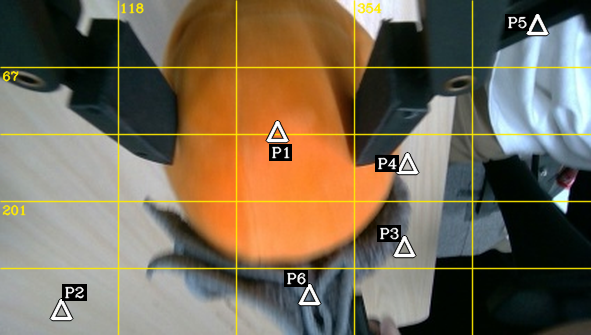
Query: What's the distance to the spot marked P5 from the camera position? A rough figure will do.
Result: 59 mm
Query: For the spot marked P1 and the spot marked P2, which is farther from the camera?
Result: the spot marked P2
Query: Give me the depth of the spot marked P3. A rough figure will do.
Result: 339 mm
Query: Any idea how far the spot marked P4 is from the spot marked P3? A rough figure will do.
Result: 127 mm
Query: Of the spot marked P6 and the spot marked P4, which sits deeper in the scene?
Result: the spot marked P4
